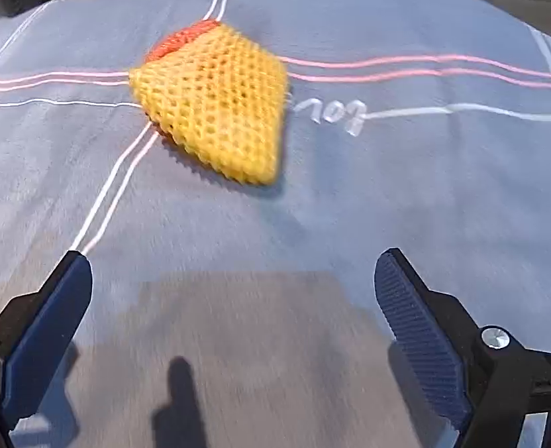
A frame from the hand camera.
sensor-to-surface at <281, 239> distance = 8 inches
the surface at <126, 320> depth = 7 inches
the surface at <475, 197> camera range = 8 inches
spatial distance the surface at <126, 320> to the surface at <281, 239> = 4 inches
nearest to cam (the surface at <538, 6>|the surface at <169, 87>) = the surface at <169, 87>
